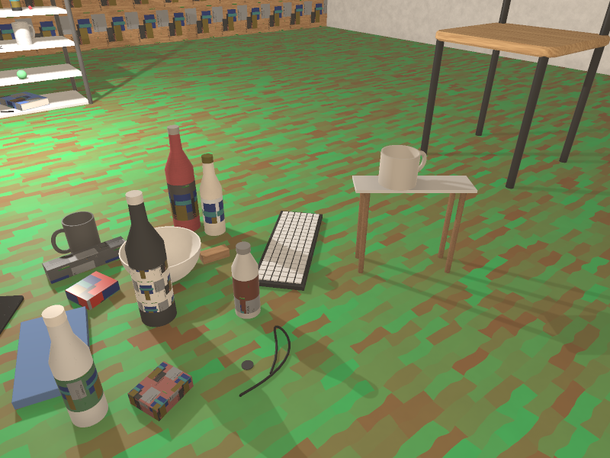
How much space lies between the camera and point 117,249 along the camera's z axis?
1.177 meters

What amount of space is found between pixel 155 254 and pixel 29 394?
1.058 ft

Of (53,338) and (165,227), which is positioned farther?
(165,227)

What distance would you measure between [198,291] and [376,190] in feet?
1.573

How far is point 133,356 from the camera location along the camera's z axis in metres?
0.902

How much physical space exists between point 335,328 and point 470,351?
28.0 cm

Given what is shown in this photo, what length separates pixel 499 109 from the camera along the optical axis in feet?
7.786

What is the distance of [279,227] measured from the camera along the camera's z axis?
1304 mm

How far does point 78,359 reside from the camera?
70.5 cm

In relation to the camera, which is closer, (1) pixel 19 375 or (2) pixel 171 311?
(1) pixel 19 375

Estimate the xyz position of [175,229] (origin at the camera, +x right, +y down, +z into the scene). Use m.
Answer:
(-0.335, 0.001, 1.176)

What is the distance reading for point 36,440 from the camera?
74.6cm

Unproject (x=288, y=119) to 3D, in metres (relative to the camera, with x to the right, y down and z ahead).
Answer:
(-0.080, -0.533, 2.206)

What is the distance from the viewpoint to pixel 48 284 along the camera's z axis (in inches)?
43.20

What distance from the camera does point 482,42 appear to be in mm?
1471

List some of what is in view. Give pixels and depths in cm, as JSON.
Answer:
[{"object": "mug", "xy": [399, 169], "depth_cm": 99.4}, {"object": "bottle", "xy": [74, 370], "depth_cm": 70.3}, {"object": "block", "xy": [214, 254], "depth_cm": 117.5}]

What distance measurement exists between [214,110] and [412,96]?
111.7cm
